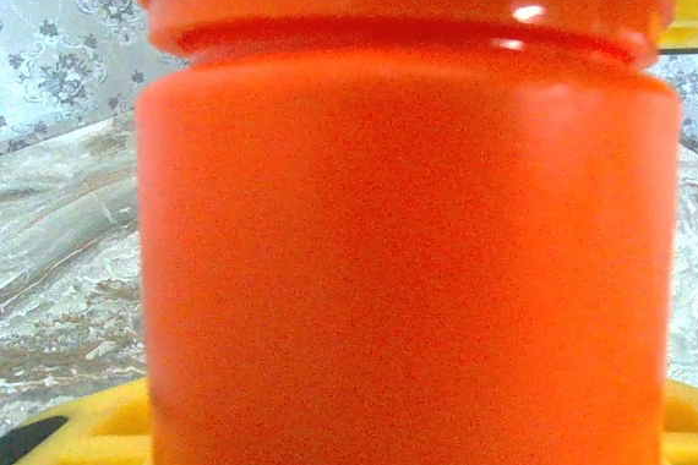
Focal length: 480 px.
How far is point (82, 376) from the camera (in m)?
0.280
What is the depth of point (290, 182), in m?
0.043
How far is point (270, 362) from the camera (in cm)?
4.6
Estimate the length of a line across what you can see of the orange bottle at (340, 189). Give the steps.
Physical span ~ 5.7 cm
Opposite edges: (140, 189), (676, 189)
Span in the image = 676 - 140 = 536 px
